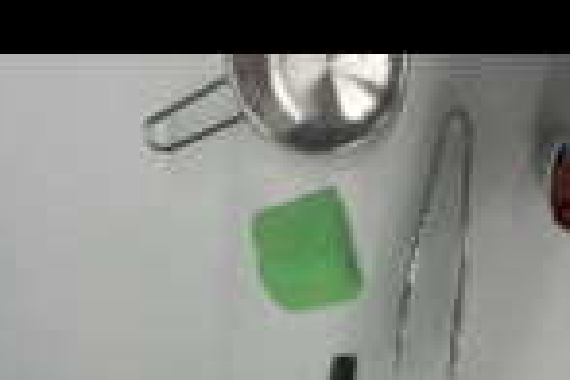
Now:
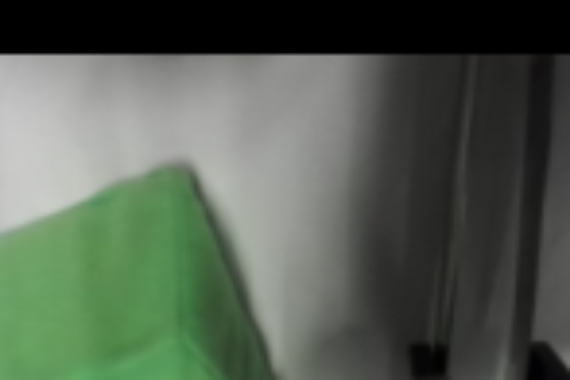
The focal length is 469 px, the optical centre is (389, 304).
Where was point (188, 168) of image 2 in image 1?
[335, 190]
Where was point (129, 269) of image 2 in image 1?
[317, 225]
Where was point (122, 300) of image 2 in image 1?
[315, 236]
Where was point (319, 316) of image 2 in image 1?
[378, 249]
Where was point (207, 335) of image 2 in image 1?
[343, 249]
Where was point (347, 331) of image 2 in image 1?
[388, 256]
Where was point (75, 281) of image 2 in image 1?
[297, 228]
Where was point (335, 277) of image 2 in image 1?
[385, 234]
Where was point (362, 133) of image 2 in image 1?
[400, 181]
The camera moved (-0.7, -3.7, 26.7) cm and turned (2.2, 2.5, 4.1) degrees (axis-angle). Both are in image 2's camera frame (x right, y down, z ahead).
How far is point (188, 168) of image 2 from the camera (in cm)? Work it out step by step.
In image 1: (335, 190)
Lens distortion: small
Corrected for the turn = (335, 190) rotated by (-2.2, -2.5, -4.1) degrees = (307, 213)
Disparity in x = 307 - 188 = 119 px
Pixels from centre = 307 - 389 = -82 px
Depth = (focal length * move right - pixels from centre * move ahead) / disparity = (469 * (-0.7) - (-82) * 26.7) / 119 = (-328.3 - (-2189.4)) / 119 = 1861.1 / 119 = 15.6 cm
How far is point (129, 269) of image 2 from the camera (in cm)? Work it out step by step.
In image 1: (317, 225)
Lens distortion: small
Corrected for the turn = (317, 225) rotated by (-2.2, -2.5, -4.1) degrees = (292, 249)
Disparity in x = 292 - 129 = 163 px
Pixels from centre = 292 - 389 = -97 px
Depth = (focal length * move right - pixels from centre * move ahead) / disparity = (469 * (-0.7) - (-97) * 26.7) / 163 = (-328.3 - (-2589.9)) / 163 = 2261.6 / 163 = 13.9 cm
